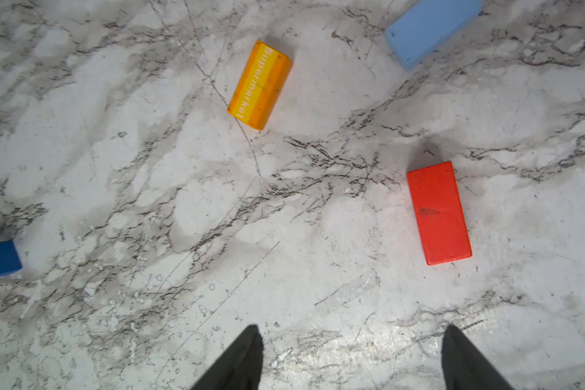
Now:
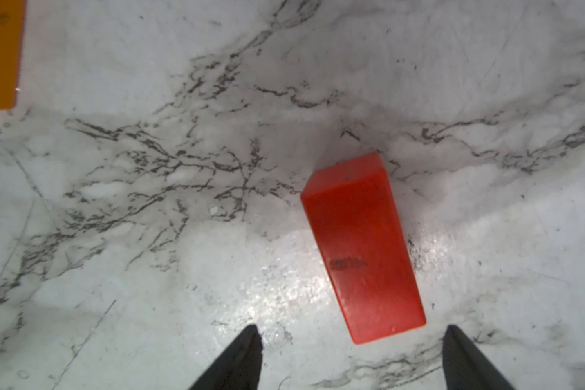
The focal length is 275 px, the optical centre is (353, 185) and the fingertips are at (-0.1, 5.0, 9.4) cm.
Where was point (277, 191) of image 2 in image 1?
[384, 182]
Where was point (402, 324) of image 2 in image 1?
[457, 253]
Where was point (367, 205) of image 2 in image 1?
[442, 179]
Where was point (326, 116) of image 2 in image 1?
[417, 141]
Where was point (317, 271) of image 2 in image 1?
[402, 234]
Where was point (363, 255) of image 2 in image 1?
[438, 207]
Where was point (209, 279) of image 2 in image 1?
[336, 233]
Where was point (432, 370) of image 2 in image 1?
[476, 322]
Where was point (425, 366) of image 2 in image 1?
[471, 318]
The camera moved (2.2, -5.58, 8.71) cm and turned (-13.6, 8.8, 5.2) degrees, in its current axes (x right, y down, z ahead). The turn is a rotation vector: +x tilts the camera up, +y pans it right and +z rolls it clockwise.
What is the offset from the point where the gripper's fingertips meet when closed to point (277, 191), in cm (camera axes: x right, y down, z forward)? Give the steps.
In image 1: (384, 182)
Lens distortion: small
Without the rotation = (384, 182) rotated by (13.6, -8.8, -5.2) degrees = (338, 114)
Shift in y = 114 - 191 = -77 px
Pixels from centre = 114 - 185 = -71 px
Depth = (focal length * move down - pixels from centre * move ahead) / shift = (275 * (-5.58) - (-71) * 8.71) / (-77) = (-1534.5 - (-618.41)) / (-77) = -916.09 / (-77) = 11.9 cm
Right of the camera = (x - centre x) * depth / focal length = (277 - 353) * 11.9 / 275 = -3.3 cm
Down from the camera = (y - centre y) * depth / focal length = (191 - 185) * 11.9 / 275 = 0.3 cm
From the fingertips = (right, down, depth) - fingertips = (-3.3, 0.3, 11.9) - (-0.1, 5.0, 9.4) = (-3.2, -4.7, 2.5) cm
If I closed now, would that point be between the fingertips? no
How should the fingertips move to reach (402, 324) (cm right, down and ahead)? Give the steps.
In image 1: (457, 253)
Lens distortion: small
Without the rotation = (457, 253) rotated by (13.6, -8.8, -5.2) degrees = (411, 178)
Shift in y = 178 - 324 = -146 px
Pixels from centre = 178 - 185 = -7 px
Depth = (focal length * move down - pixels from centre * move ahead) / shift = (275 * (-5.58) - (-7) * 8.71) / (-146) = (-1534.5 - (-60.97)) / (-146) = -1473.53 / (-146) = 10.1 cm
Right of the camera ~ 1.8 cm
Down from the camera ~ 4.8 cm
From the fingertips = (right, down, depth) - fingertips = (1.8, 4.8, 10.1) - (-0.1, 5.0, 9.4) = (1.9, -0.2, 0.7) cm
If I closed now, would that point be between the fingertips? maybe
